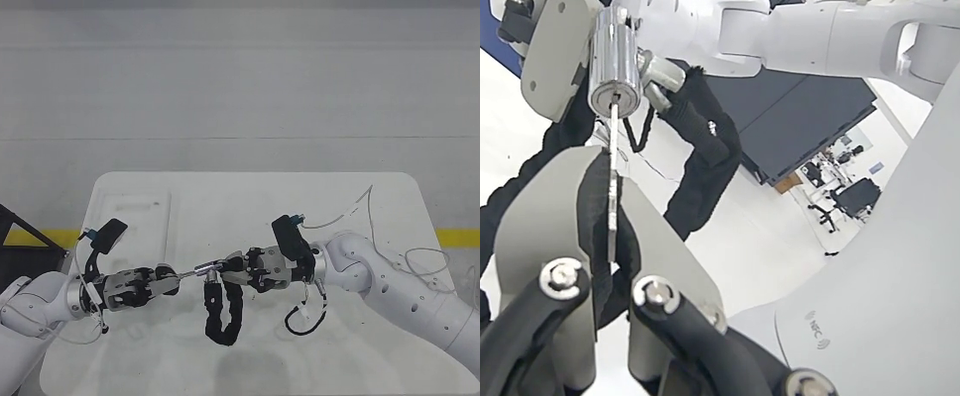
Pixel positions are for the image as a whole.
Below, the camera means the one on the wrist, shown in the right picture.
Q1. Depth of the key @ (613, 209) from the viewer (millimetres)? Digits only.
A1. 114

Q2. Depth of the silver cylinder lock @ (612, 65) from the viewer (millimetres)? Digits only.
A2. 142

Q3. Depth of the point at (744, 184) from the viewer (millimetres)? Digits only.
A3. 4518

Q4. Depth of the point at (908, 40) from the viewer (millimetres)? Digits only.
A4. 536

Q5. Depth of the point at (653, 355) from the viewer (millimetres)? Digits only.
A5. 85

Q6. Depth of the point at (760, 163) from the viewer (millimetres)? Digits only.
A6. 4869

